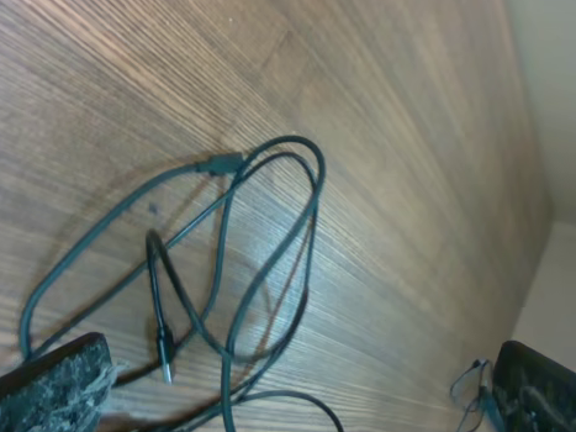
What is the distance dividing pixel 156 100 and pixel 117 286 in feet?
0.350

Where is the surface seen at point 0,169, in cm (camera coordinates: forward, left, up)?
(18.2, 12.7, 2.1)

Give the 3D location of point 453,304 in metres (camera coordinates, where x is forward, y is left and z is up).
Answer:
(0.601, -0.254, -0.135)

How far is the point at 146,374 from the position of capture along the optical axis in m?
0.258

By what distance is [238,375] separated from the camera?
1.035ft

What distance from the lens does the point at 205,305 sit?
277mm

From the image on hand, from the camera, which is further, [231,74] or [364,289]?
[364,289]

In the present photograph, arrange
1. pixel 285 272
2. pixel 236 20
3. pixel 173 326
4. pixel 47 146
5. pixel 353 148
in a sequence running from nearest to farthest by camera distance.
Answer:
pixel 47 146
pixel 236 20
pixel 173 326
pixel 285 272
pixel 353 148

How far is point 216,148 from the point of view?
255 mm

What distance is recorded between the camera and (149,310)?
249mm

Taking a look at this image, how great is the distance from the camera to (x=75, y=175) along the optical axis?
20.3cm

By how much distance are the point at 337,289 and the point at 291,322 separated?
0.060m

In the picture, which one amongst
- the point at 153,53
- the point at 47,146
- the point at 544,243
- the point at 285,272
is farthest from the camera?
the point at 544,243

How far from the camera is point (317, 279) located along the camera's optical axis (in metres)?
0.355

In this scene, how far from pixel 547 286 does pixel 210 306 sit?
0.941 metres

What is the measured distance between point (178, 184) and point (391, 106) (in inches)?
8.86

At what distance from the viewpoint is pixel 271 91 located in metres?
0.273

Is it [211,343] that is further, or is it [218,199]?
[211,343]

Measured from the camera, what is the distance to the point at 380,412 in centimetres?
51.1

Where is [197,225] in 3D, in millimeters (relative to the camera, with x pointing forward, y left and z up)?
(258, 57, -6)

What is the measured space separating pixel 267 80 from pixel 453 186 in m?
0.334

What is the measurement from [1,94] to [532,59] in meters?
0.641
